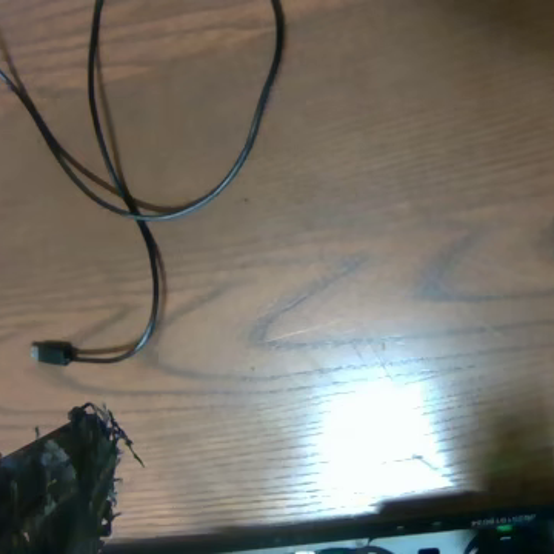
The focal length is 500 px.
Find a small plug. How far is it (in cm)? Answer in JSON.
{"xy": [53, 353], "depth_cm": 42.0}
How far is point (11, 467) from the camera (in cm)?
7.0
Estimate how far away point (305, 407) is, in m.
0.393
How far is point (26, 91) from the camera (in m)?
0.410
